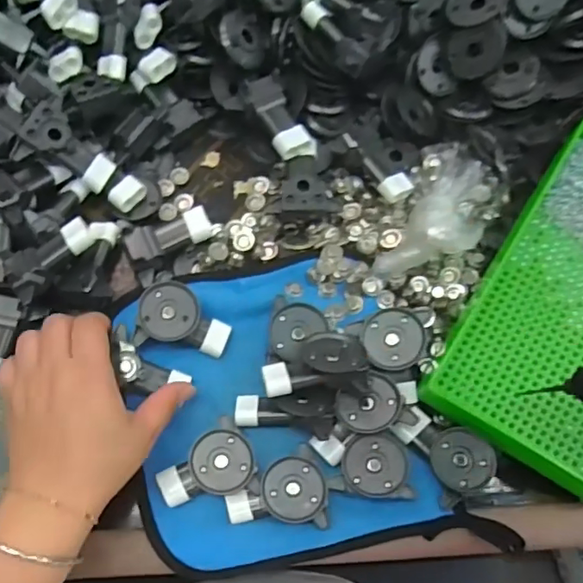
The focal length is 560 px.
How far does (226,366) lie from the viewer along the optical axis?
398 mm

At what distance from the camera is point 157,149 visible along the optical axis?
1.524 feet

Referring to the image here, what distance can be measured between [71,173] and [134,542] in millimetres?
279

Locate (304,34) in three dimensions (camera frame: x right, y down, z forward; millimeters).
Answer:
(3, -181, 465)

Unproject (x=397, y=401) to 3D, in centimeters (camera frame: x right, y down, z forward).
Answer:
(6.7, 7.5, 37.4)

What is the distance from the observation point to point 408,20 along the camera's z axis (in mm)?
504

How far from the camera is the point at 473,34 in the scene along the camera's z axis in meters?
0.497

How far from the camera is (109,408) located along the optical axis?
0.303m

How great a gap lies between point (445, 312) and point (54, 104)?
1.050ft

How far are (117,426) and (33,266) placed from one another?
13.8cm

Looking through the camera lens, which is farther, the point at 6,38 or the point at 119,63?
the point at 119,63

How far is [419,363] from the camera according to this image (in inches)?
16.71

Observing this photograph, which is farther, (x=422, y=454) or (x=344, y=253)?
(x=344, y=253)

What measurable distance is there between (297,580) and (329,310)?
0.719 feet

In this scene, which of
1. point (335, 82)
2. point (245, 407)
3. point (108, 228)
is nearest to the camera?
point (245, 407)

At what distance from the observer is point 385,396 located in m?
0.377

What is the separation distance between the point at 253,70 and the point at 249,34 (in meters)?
0.024

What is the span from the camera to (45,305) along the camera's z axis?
0.394 m

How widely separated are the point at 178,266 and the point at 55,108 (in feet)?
0.455

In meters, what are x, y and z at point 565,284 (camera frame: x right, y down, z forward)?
(0.194, 0.002, 0.451)

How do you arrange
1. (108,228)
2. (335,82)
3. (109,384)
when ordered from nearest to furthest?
(109,384) → (108,228) → (335,82)

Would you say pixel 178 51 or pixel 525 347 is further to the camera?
pixel 178 51

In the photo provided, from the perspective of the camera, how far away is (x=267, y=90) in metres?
0.459
